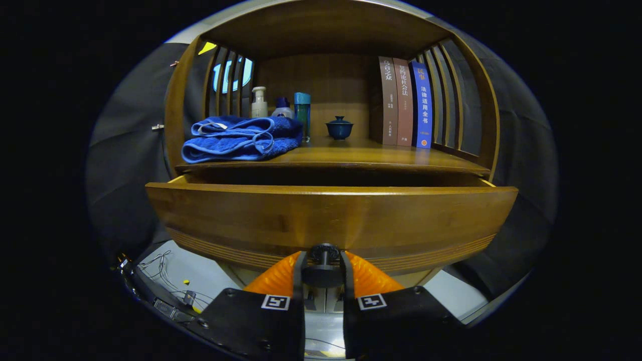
depth of the dark round knob seen at [323, 252]
Tell me briefly. Answer: I'd estimate 12.8 cm.
I want to know how far the tall teal tumbler seen at [303, 116] is from the white pump bottle seen at [259, 103]. Tell me briefly. Answer: Around 12.6 cm.
Estimate the distance that separates the dark round knob seen at [323, 252] and point [355, 226]. Tell me briefly. Answer: The distance is about 3.7 cm.
I want to know how far the dark blue ceramic cup seen at [339, 128] is from the camera. Tell me briefly. Answer: Roughly 36.7 cm from the viewpoint.
depth check: the brown wooden drawer seen at [331, 220] vs the wooden shelf seen at [381, 158], which is farther
Tell me briefly. Answer: The farther one is the wooden shelf.
How far away does the white pump bottle seen at [259, 103] sit from the point where this was shot? Tell me briefly. Answer: Around 33.8 cm.
Depth comparison between the small blue-capped bottle seen at [283, 107] and the blue terry towel seen at [241, 139]: which is farther? Tell me briefly. Answer: The more distant is the small blue-capped bottle.
Let me know the depth of the tall teal tumbler seen at [303, 116]. Tell me briefly. Answer: Roughly 34.4 cm from the viewpoint.
